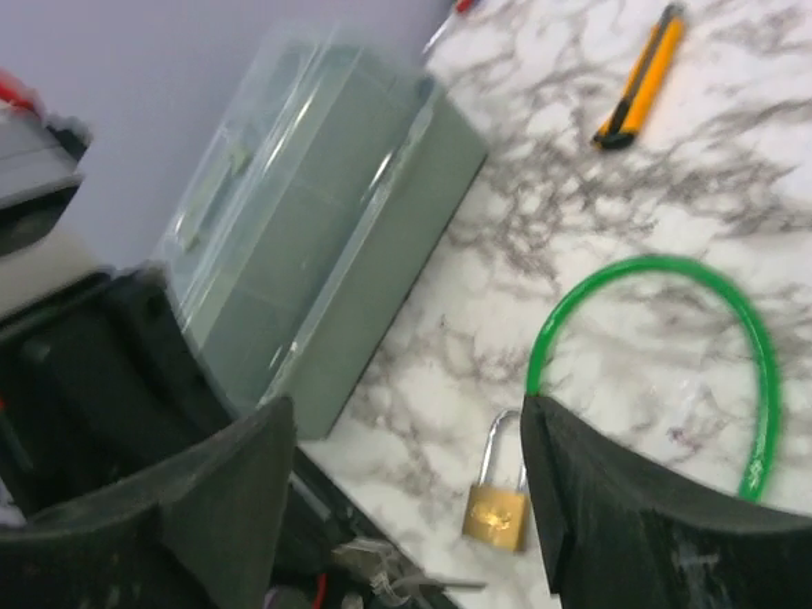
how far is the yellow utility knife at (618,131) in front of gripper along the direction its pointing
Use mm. About 363 mm, forward only.
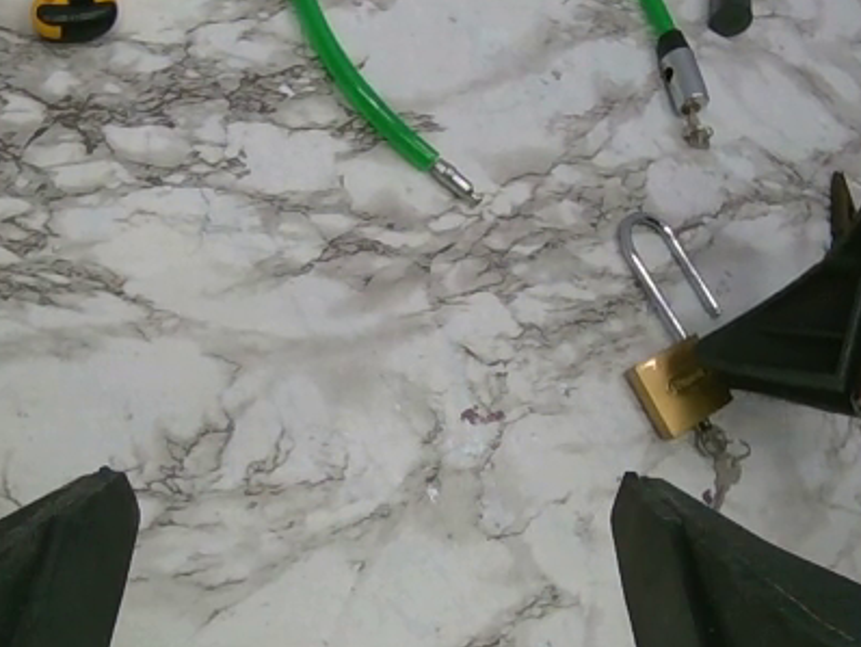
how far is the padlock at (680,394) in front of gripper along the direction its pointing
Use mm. About 222 mm, forward only.
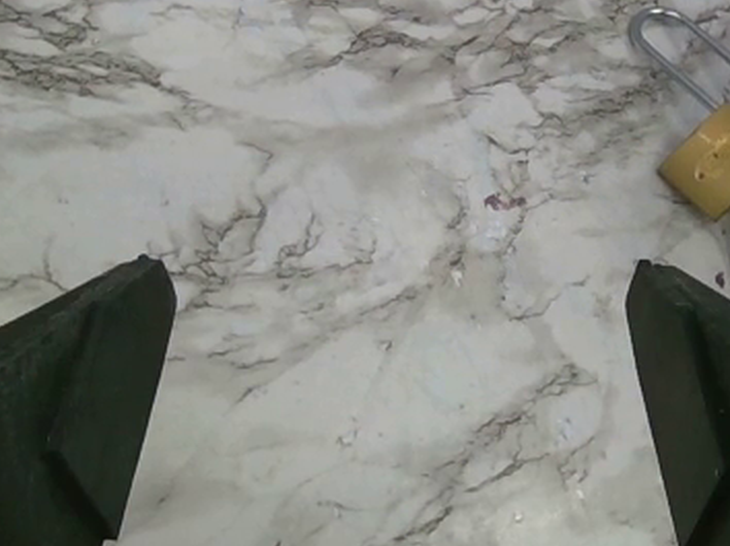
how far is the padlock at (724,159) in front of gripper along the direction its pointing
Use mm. About 225 mm, forward only.
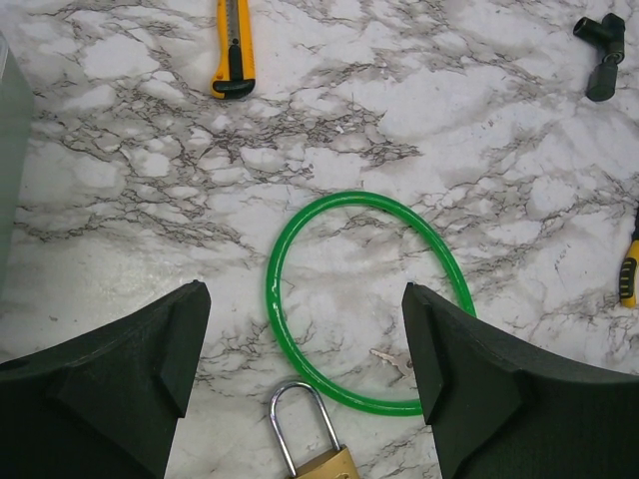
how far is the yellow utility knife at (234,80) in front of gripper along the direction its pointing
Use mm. About 248 mm, forward only.
